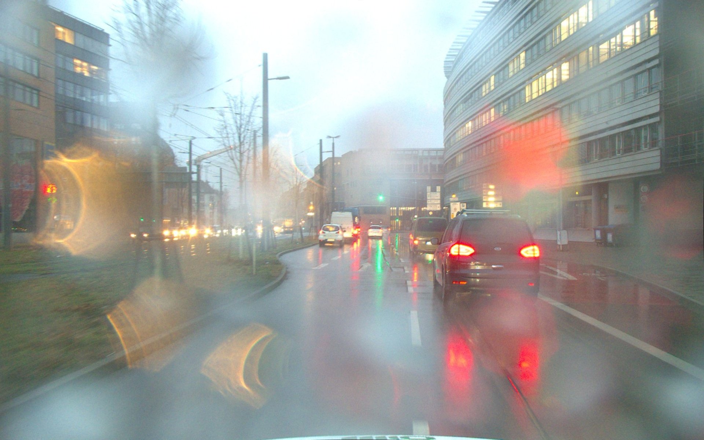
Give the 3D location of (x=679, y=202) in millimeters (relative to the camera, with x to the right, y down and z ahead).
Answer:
(22708, -950, 41764)

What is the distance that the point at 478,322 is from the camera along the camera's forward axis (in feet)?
35.2

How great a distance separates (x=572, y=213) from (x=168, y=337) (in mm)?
51622

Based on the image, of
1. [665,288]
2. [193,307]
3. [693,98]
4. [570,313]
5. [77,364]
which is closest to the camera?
[77,364]

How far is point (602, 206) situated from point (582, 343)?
3675cm

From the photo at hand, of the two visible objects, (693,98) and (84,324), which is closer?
(84,324)

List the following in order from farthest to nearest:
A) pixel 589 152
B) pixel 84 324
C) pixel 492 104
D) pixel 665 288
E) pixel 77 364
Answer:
pixel 492 104, pixel 589 152, pixel 665 288, pixel 84 324, pixel 77 364

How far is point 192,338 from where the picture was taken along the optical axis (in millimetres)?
7604

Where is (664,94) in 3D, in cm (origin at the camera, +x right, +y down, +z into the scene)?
(1820, -691, 3515)

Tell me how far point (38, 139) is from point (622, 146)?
190 ft

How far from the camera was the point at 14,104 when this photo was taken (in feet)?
195

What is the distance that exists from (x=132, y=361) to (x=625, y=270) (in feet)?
59.1

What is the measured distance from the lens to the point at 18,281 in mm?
15383

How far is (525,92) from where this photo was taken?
54518 mm

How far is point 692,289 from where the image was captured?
13955mm

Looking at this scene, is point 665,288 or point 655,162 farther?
point 655,162

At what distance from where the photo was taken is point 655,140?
3546 centimetres

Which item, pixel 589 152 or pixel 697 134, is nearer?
pixel 697 134

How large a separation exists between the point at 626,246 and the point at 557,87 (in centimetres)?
2045

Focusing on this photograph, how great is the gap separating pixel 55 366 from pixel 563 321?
7.94 metres

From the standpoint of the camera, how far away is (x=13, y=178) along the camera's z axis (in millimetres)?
60223

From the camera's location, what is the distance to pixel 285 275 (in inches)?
622

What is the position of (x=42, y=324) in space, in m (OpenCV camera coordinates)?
(-4.43, 1.45, 8.32)
